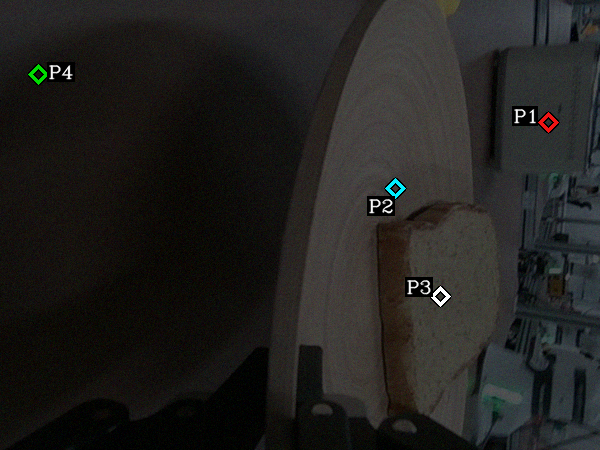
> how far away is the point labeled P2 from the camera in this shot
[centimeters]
The camera is 23.9 centimetres from the point labeled P2.
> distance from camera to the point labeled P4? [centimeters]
16.1 centimetres or so.
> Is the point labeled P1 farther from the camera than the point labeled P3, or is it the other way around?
The point labeled P1 is the more distant one.
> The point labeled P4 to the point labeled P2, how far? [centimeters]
Straight line: 15.7 centimetres.
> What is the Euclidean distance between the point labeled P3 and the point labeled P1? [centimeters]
roughly 78.9 centimetres
